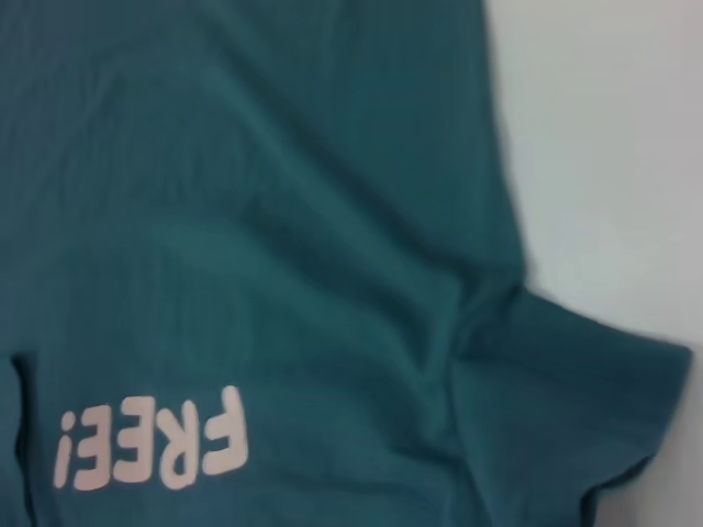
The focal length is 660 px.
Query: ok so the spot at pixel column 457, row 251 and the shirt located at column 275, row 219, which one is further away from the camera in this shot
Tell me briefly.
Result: The shirt located at column 275, row 219 is deeper.
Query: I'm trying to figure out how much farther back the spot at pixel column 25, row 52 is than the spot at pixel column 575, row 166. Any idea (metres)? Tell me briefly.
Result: The spot at pixel column 25, row 52 is farther by 0.326 m.
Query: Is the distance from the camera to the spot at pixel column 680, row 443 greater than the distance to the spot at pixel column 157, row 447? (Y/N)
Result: N
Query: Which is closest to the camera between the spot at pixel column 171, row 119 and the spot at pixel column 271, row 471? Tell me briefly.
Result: It's the spot at pixel column 271, row 471.
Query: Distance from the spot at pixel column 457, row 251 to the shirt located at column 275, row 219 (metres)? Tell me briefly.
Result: Around 0.129 m, point to point.
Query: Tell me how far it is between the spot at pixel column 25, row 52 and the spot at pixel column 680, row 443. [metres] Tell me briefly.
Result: About 0.646 m.
